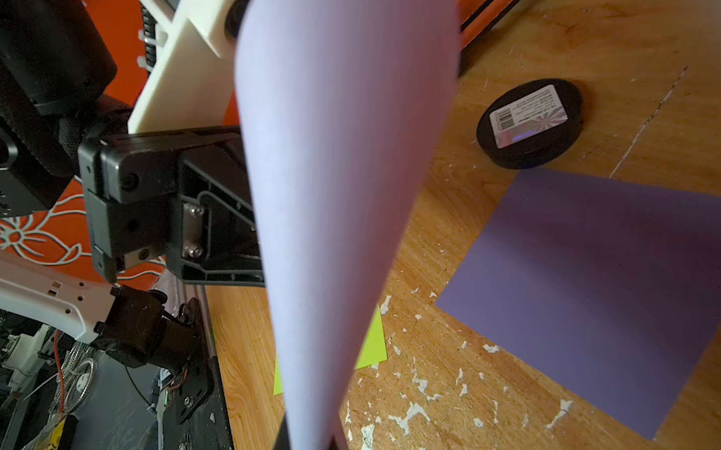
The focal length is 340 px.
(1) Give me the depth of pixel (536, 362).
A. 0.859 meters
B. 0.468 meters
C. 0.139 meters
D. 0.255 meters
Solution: D
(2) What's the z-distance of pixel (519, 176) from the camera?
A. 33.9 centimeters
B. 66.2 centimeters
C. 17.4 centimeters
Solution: A
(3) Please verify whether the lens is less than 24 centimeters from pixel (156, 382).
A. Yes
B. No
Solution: B
